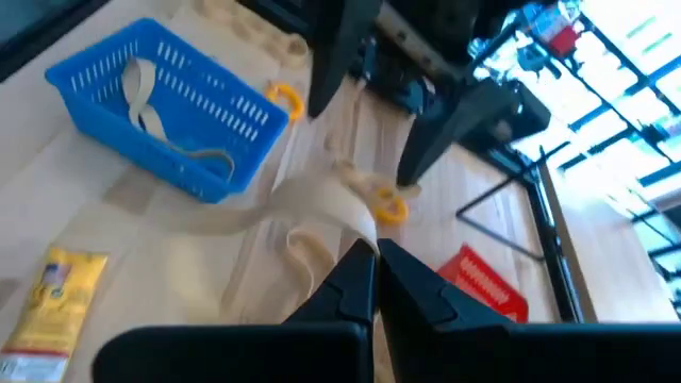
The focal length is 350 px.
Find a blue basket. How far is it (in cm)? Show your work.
Pixel: (218, 116)
Edges: (127, 156), (198, 52)
Apparent size = √((198 - 127)² + (156 - 52)²) = 126 px
Physical size ≈ 11.5 cm
Depth = focal length · physical size / apparent size = 350 · 11.5 / 126 = 31.9 cm
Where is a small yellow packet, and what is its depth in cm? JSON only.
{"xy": [36, 352], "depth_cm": 18.9}
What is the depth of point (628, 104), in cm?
271.1
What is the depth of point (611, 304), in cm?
32.7
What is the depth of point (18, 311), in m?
0.209
